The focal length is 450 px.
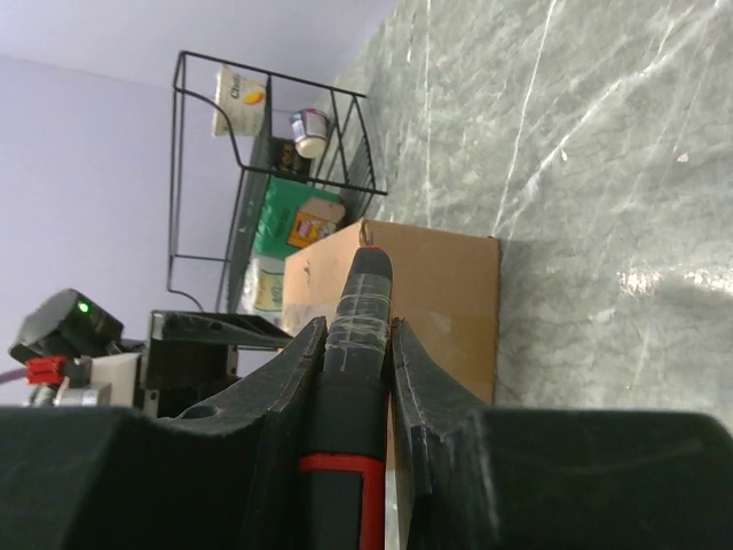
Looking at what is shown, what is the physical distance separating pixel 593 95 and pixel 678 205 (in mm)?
90

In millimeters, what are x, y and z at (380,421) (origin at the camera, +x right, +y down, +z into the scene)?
(1, 33, 101)

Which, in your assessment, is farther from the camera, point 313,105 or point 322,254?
point 313,105

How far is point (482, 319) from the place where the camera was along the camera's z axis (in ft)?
1.026

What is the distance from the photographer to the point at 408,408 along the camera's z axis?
0.264 ft

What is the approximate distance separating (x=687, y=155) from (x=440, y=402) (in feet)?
0.648

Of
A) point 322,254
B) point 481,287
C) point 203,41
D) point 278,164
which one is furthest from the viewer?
point 278,164

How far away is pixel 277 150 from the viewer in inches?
35.19

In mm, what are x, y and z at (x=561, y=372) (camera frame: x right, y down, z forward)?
(109, 59, 262)

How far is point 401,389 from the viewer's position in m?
0.091

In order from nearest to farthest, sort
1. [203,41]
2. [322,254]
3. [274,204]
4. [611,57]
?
[611,57] < [322,254] < [274,204] < [203,41]

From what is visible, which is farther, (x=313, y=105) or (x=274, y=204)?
(x=313, y=105)

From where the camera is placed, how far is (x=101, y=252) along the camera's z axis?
2.906 ft

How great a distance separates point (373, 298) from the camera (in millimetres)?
137

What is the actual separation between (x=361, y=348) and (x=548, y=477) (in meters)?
0.083

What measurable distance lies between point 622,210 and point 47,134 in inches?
39.41

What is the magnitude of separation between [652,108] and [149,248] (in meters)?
0.917

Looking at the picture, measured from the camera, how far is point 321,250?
1.267ft

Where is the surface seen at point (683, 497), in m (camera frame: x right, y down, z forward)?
(0.023, 0.017, 0.033)

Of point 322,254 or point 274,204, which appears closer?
point 322,254

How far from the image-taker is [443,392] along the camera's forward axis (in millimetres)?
87

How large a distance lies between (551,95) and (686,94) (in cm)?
9.6

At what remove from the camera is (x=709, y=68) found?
200 mm
